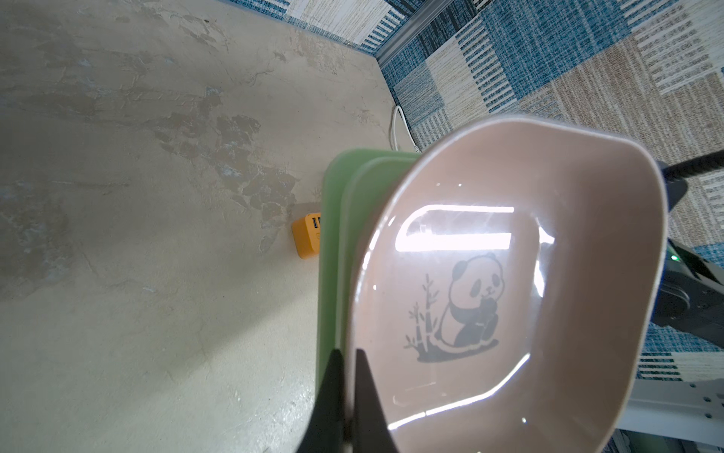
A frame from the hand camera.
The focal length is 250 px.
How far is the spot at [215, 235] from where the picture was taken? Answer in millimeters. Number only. 261
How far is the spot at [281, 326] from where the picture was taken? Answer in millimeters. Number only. 280
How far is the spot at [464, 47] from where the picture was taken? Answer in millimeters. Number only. 629
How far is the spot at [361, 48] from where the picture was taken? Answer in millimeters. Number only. 681
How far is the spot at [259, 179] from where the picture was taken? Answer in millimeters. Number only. 319
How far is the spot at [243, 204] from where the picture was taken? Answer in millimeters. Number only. 292
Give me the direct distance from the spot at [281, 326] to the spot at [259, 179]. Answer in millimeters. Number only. 166
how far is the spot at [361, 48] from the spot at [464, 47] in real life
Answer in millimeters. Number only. 260
